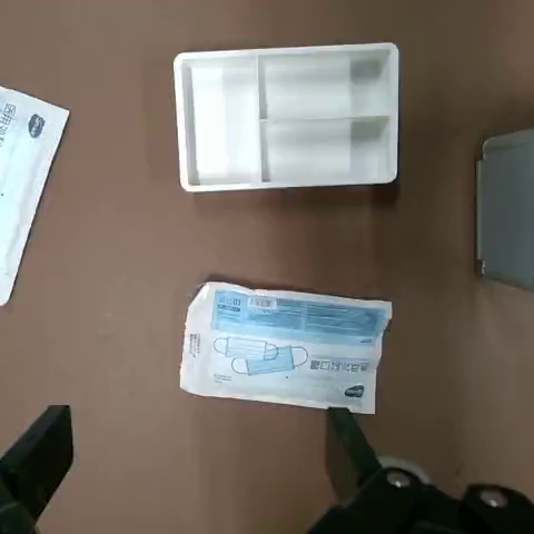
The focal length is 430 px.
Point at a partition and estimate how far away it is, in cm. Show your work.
Pixel: (286, 115)
Endpoints: (177, 123), (398, 113)
Size in pixels = sqrt((398 - 177)**2 + (123 - 113)**2) = 221 px
Actual size ~ 23.6 cm
Distance from the camera = focal length * actual size / size in pixels = 430 * 23.6 / 221 = 45.9 cm
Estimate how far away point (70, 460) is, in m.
0.139
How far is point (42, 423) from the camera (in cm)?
12.4
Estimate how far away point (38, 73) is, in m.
0.485
